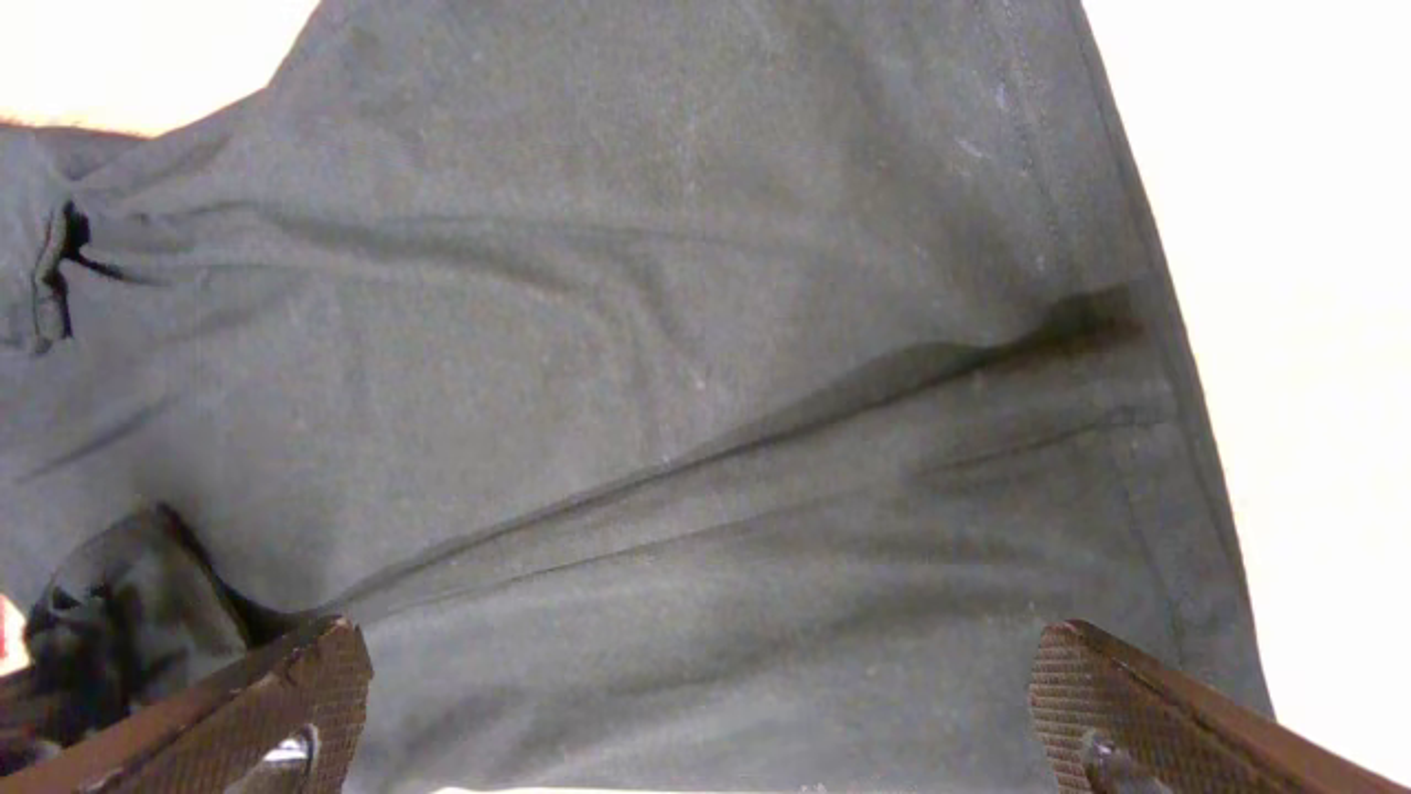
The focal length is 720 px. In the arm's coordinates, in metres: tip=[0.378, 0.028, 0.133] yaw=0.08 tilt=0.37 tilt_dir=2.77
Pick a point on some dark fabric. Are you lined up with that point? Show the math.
Dark fabric: at (625, 351)
Going straight down, the gripper lands at: (851, 392)
Offset right in the image: about -0.078 m
Offset up in the image: about 0.007 m
Image right, in the arm's axes = (cos(yaw), sin(yaw)) = (cos(0.08), sin(0.08)) = (0.997, 0.080)
Image up, in the arm's axes = (-sin(yaw), cos(yaw)) = (-0.080, 0.997)
Move = offset right * image right + offset up * image up = -0.078 * (0.997, 0.080) + 0.007 * (-0.080, 0.997) = (-0.078, 0.001) m
Target = tip + move = (0.378, 0.028) + (-0.078, 0.001) = (0.300, 0.029) m
Length of the move = sqrt((-0.078)^2 + 0.001^2) = 0.078 m
Lined up (within 0.02 m)? 0.078 >= 0.02, so no
